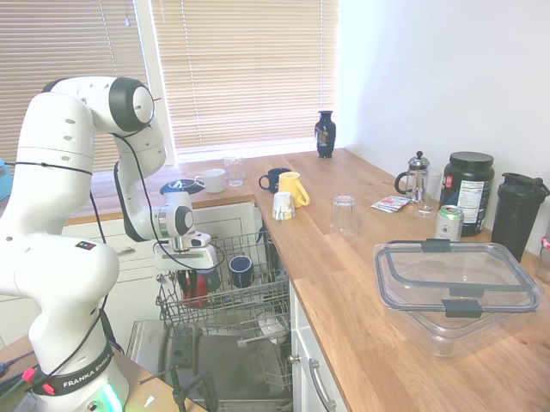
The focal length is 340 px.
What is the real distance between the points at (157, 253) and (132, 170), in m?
0.36
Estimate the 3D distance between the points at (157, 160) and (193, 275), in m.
0.44
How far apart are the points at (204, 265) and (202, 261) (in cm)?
1.6
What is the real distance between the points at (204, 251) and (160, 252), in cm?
15.1
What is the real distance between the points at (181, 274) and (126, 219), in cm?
27.1
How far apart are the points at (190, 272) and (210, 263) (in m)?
0.08
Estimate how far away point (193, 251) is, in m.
1.06
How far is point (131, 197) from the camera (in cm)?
88.3
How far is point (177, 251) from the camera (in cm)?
105.0
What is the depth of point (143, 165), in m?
0.80
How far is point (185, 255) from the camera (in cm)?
106.6
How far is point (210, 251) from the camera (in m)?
1.05
